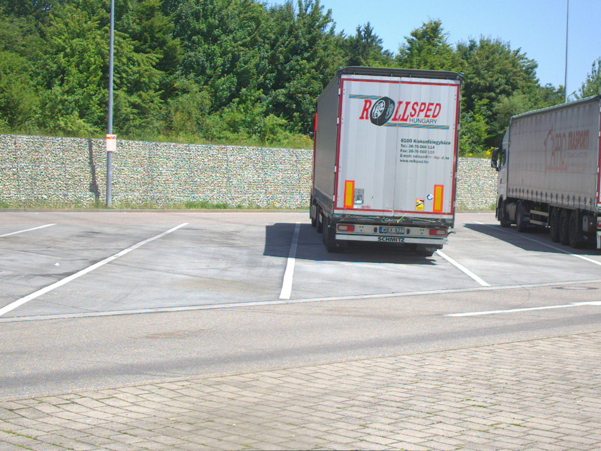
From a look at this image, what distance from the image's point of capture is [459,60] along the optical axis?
69.3m

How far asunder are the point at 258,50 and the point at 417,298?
129 ft

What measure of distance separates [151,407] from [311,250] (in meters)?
21.4

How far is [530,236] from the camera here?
3887 centimetres

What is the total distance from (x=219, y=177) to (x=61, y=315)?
36.2 meters

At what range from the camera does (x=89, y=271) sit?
72.0 ft

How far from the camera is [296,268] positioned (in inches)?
955

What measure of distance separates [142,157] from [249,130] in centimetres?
820

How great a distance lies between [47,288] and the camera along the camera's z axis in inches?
753

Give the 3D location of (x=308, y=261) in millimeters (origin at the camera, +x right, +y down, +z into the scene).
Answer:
(157, 728, 26363)

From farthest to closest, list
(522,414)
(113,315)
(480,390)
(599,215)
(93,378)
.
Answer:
(599,215), (113,315), (93,378), (480,390), (522,414)

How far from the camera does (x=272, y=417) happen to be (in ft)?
26.3

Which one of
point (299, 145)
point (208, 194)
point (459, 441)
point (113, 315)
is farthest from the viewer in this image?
point (299, 145)

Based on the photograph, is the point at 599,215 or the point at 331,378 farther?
the point at 599,215

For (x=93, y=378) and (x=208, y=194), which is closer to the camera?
(x=93, y=378)

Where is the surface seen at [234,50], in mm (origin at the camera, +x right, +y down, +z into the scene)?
(-2929, -7731, 57339)

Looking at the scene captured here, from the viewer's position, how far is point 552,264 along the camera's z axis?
2803cm

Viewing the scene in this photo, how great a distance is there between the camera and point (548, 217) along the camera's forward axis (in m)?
42.5

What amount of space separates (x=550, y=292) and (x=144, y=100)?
3368 centimetres

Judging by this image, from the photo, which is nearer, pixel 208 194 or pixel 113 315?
pixel 113 315

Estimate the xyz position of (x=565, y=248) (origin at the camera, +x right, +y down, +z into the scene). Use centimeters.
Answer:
(694, 61, 3361)

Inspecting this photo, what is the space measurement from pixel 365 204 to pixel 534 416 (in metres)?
18.3

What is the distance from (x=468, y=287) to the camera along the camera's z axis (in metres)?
22.3
